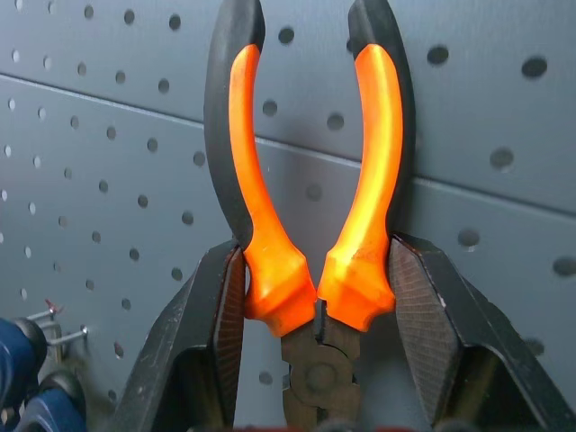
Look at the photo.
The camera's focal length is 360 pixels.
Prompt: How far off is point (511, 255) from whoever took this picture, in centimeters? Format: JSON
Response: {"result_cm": 10.0}

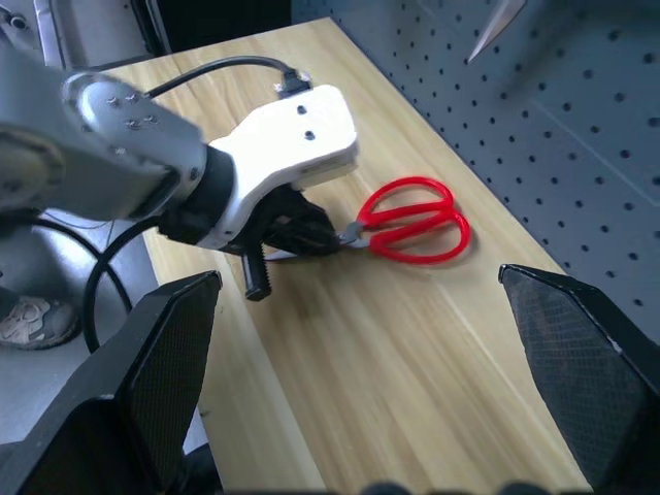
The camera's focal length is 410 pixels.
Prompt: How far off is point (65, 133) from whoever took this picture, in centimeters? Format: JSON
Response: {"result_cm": 15.2}

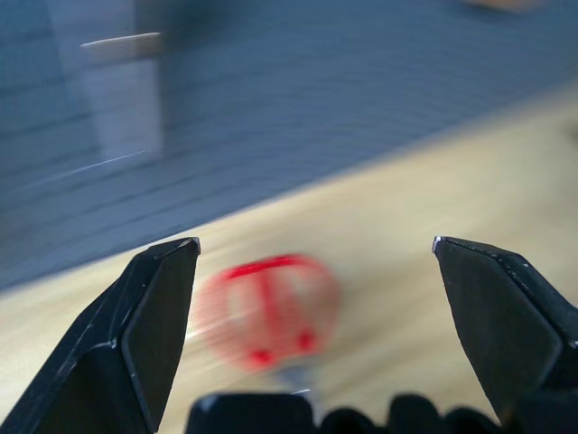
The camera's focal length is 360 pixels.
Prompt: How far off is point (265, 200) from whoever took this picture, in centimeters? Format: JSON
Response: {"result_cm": 33.5}

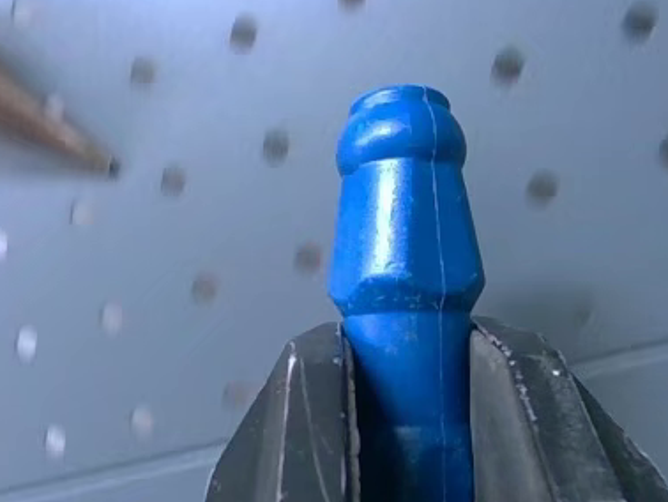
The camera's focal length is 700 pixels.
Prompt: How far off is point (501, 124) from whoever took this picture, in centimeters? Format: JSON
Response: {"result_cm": 13.6}

